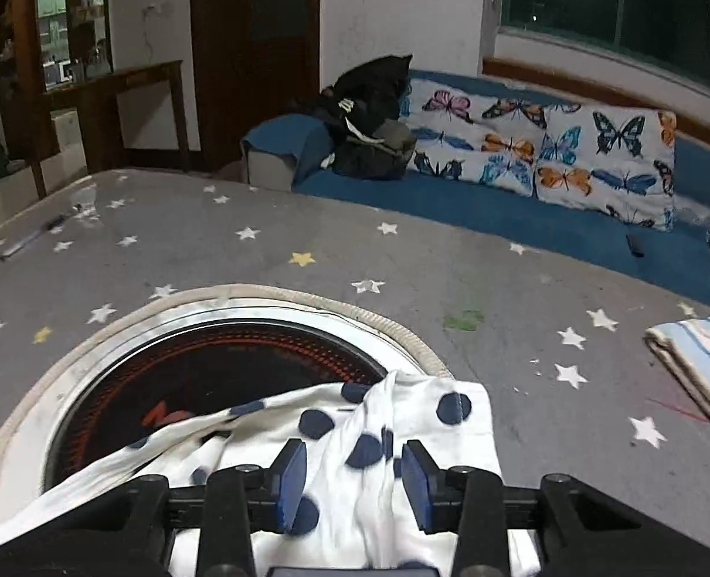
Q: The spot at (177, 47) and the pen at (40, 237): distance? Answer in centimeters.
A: Looks like 244.9 cm.
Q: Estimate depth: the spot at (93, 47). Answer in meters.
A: It's about 2.446 m away.
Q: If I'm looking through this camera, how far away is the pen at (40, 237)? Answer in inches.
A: About 18.4 in.
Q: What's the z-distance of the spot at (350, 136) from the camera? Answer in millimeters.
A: About 1523 mm.
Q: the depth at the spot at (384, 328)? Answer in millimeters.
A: That's 329 mm.
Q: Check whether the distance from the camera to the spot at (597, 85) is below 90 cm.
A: nope
